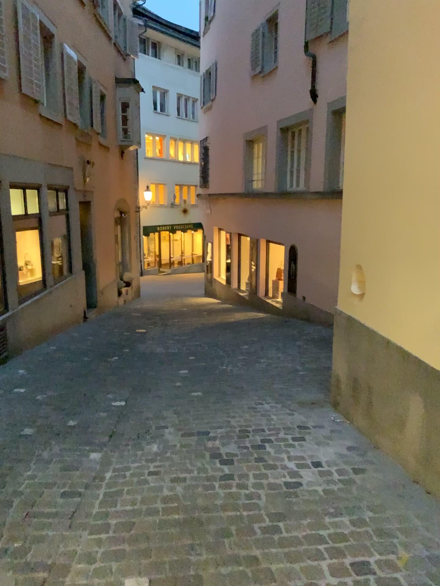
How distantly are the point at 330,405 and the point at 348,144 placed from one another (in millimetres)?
2186

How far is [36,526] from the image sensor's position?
8.09 ft

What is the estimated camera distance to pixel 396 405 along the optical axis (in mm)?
3084

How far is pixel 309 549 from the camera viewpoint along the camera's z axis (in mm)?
2219

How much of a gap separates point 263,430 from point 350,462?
778 millimetres

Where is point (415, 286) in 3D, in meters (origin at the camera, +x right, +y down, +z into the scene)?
(1.14, 0.00, 2.84)

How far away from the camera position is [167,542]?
2.31 m

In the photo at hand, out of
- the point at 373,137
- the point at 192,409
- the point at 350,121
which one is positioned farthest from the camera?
the point at 192,409

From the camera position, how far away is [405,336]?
2967mm

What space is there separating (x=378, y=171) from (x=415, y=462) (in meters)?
1.86

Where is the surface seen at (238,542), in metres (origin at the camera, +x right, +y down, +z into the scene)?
(0.09, 1.21, 2.29)

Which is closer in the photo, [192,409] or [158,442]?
[158,442]

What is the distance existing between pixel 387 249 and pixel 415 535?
66.5 inches

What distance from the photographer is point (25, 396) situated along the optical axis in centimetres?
457

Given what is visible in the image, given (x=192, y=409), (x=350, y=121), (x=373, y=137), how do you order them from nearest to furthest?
(x=373, y=137) → (x=350, y=121) → (x=192, y=409)

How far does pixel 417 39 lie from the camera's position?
2.72 meters

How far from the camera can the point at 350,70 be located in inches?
141

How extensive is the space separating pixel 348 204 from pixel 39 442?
2.88 metres

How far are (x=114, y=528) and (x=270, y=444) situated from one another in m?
1.33

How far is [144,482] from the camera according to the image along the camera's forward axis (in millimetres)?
2912

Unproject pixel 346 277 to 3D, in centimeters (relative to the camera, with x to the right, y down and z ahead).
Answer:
(101, -8, 387)

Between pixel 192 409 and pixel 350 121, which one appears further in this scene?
pixel 192 409

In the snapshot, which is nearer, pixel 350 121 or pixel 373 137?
pixel 373 137
